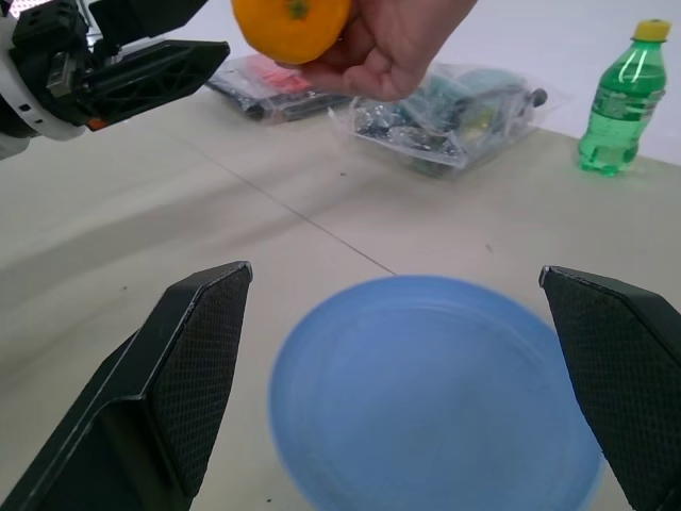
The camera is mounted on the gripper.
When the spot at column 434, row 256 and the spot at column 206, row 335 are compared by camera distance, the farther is the spot at column 434, row 256.
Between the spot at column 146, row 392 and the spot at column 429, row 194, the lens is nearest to the spot at column 146, row 392.
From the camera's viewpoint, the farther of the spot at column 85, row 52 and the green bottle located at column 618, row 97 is the green bottle located at column 618, row 97.
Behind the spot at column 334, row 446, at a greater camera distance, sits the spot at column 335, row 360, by 5.0 centimetres.
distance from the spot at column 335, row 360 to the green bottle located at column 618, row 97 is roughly 41.9 centimetres
